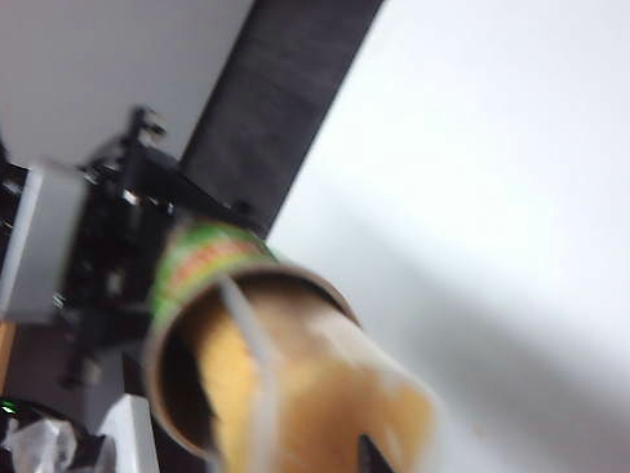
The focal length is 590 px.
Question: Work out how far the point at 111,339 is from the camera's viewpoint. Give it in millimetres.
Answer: Roughly 320 mm

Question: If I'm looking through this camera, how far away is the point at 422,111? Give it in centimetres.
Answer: Roughly 48.4 cm

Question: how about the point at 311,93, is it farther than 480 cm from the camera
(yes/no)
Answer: No

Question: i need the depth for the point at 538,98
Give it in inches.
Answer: Roughly 15.0 in

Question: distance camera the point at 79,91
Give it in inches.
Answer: Roughly 116.8 in

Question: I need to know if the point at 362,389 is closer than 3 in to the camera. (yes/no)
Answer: No

